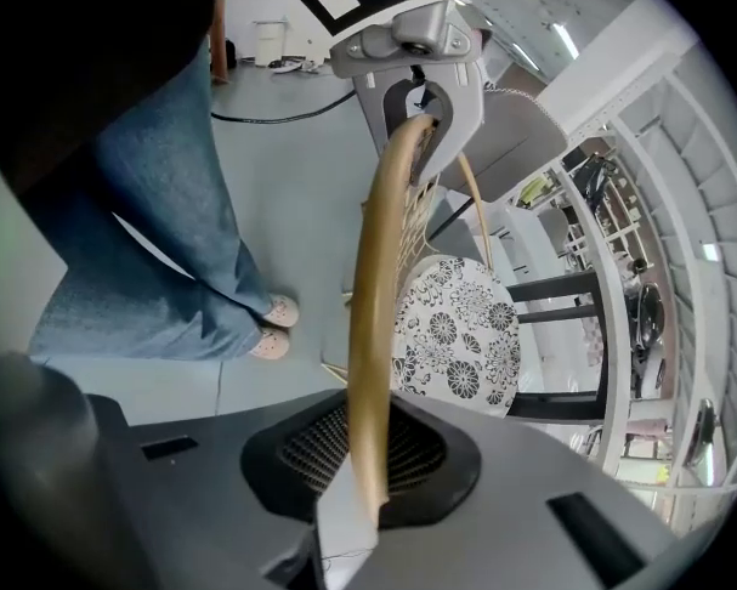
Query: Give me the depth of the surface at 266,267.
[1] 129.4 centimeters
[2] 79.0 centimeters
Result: 2
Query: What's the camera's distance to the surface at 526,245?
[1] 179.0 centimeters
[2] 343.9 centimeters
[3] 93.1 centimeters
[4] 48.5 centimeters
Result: 3
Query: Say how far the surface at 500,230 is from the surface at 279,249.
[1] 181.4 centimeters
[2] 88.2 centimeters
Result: 1
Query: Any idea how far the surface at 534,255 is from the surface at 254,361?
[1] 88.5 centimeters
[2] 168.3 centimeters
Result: 2
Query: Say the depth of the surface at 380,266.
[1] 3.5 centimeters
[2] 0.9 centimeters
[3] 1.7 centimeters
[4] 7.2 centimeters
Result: 4
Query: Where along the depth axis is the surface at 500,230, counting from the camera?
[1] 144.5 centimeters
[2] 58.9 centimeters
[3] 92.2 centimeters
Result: 1
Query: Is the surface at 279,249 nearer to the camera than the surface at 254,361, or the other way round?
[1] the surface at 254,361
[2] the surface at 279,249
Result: 1
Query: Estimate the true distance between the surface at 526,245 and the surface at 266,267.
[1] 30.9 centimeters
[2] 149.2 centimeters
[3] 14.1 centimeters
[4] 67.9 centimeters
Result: 2
